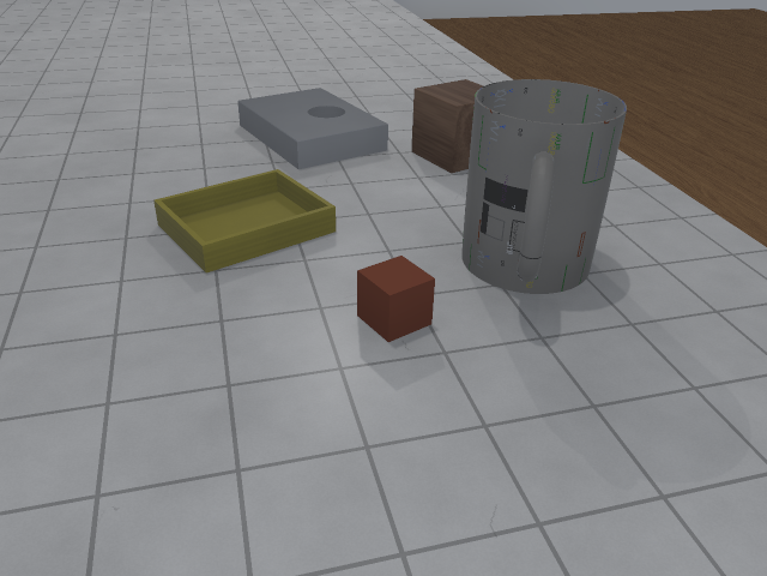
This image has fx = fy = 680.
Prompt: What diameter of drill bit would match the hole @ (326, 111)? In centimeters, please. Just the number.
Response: 3.0

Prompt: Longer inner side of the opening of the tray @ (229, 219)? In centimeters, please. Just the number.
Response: 7.7

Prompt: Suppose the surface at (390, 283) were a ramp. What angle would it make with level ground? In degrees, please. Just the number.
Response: 0

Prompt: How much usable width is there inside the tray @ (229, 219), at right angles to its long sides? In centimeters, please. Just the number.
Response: 6.2

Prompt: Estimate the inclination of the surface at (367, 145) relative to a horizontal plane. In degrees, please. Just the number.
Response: 90

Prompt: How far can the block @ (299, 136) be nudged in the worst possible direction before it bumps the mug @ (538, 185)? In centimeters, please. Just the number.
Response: 14.4

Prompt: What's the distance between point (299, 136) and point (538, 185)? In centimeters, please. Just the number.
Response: 23.9

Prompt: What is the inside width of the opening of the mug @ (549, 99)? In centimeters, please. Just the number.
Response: 7.1

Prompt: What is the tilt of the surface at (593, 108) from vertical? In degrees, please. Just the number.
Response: 0

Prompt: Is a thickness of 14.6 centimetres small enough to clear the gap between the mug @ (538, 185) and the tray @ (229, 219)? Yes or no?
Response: no

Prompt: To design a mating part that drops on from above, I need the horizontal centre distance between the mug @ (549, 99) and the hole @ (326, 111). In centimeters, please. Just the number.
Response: 22.7

